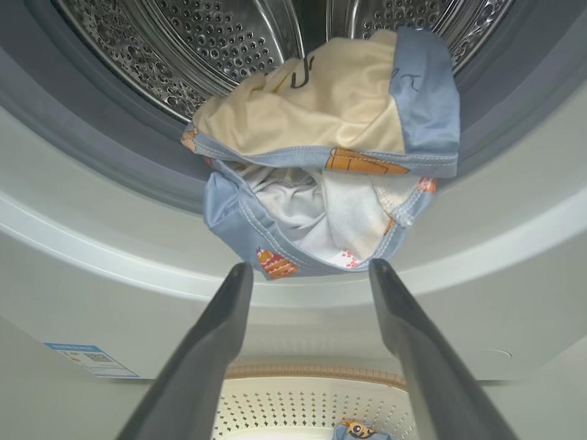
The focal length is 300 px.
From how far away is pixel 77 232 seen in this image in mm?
220

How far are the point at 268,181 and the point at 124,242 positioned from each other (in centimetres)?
12.1

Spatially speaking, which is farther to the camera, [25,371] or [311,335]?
[25,371]

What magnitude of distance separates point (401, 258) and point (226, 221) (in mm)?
131

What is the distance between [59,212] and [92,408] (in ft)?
1.107

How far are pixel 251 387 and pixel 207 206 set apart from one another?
20.7cm

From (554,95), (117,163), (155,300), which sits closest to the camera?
(554,95)

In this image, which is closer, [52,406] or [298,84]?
[298,84]

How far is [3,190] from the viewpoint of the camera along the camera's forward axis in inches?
7.73

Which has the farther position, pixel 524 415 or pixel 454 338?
pixel 524 415

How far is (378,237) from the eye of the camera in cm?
18.6

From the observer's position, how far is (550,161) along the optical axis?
16.3 cm

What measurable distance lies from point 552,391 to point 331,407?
0.350 m

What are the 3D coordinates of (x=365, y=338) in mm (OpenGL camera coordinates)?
(69, -113, -279)

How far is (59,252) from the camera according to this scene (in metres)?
0.214

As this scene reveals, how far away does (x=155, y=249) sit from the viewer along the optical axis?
0.231 metres

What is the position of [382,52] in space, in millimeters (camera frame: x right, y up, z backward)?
(52, 98, -174)

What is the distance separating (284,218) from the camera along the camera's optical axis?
196 mm

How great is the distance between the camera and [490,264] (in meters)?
0.212

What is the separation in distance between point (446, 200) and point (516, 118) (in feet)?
0.187

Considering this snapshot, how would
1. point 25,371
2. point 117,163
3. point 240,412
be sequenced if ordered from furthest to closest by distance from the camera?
point 25,371 → point 240,412 → point 117,163

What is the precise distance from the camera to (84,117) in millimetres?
173

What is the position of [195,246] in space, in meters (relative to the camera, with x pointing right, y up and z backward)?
(-0.073, -0.020, -0.227)
